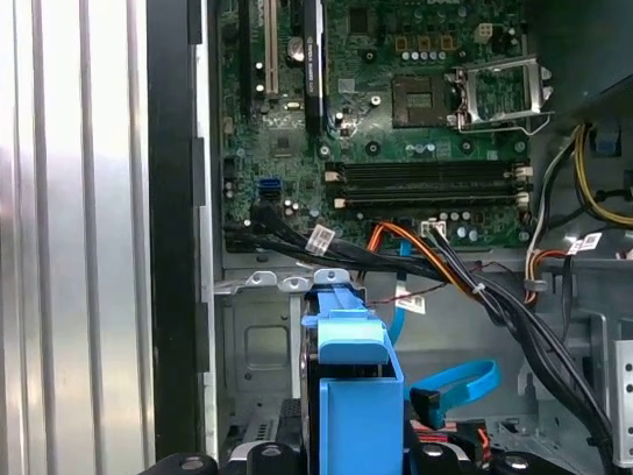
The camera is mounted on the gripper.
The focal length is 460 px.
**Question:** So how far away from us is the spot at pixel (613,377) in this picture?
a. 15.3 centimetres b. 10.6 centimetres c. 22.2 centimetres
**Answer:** c. 22.2 centimetres

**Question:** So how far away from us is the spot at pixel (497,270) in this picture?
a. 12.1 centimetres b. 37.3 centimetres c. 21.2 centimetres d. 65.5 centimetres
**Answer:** b. 37.3 centimetres

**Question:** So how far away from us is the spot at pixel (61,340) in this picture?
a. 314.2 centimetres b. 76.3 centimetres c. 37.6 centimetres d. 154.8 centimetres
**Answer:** c. 37.6 centimetres

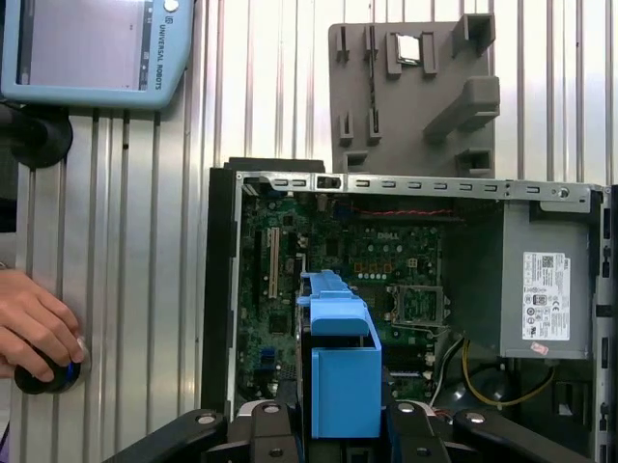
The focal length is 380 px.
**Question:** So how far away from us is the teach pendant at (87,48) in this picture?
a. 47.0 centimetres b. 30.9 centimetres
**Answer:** a. 47.0 centimetres

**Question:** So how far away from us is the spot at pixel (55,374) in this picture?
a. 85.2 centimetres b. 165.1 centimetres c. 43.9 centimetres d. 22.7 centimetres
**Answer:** c. 43.9 centimetres

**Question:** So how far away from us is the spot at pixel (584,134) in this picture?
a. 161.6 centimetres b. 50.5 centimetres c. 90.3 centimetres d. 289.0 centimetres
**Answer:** b. 50.5 centimetres

